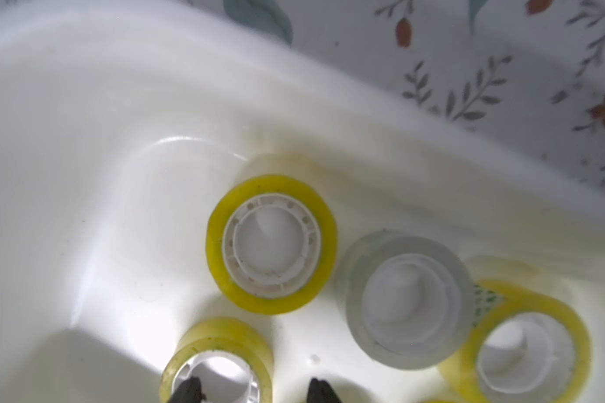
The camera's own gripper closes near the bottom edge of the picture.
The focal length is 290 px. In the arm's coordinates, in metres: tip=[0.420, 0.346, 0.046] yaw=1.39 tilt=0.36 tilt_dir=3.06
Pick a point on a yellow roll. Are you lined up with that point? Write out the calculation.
Yellow roll: at (217, 380)
Going straight down, the gripper lands at: (262, 365)
Gap right in the image ~ -0.020 m
Gap up in the image ~ -0.016 m
Image right, in the arm's axes = (cos(yaw), sin(yaw)) = (cos(1.39), sin(1.39)) = (0.180, 0.984)
Image up, in the arm's axes = (-sin(yaw), cos(yaw)) = (-0.984, 0.180)
Move = gap right * image right + gap up * image up = -0.020 * (0.180, 0.984) + (-0.016) * (-0.984, 0.180) = (0.012, -0.023) m
Target = tip + move = (0.420, 0.346) + (0.012, -0.023) = (0.432, 0.323) m
Distance to move = sqrt(0.012**2 + (-0.023)**2) = 0.026 m
Lined up (within 0.02 m)? 0.026 >= 0.02, so no
